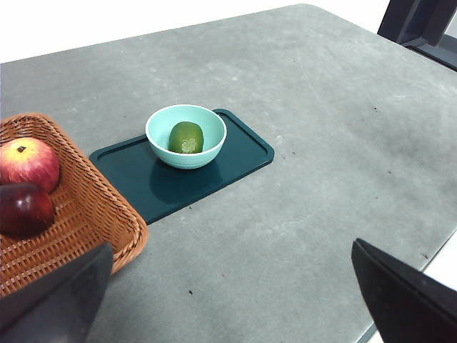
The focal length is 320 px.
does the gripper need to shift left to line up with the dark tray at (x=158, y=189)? Yep
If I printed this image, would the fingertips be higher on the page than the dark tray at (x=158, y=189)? Nope.
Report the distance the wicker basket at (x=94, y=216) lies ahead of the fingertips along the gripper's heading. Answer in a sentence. The axial distance from the jaws to the wicker basket at (x=94, y=216) is 10.0 inches.
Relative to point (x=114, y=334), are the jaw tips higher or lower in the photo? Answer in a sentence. In the photo, the jaw tips appear higher than point (x=114, y=334).
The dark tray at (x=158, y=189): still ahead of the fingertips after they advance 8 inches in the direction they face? Yep
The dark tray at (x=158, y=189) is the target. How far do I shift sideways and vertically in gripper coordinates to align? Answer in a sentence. To center the dark tray at (x=158, y=189) on the tool axis, the gripper moves 4.4 inches left and 4.6 inches down.
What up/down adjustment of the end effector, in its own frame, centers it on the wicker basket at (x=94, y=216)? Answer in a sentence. For the arm to point straight at the wicker basket at (x=94, y=216), its up/down shift in the gripper's frame is 4.8 inches down.
